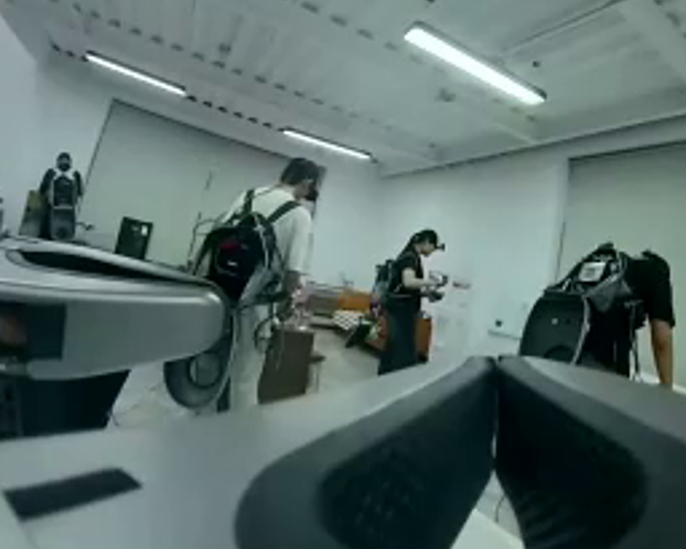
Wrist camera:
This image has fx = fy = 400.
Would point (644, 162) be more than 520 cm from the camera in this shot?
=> No.
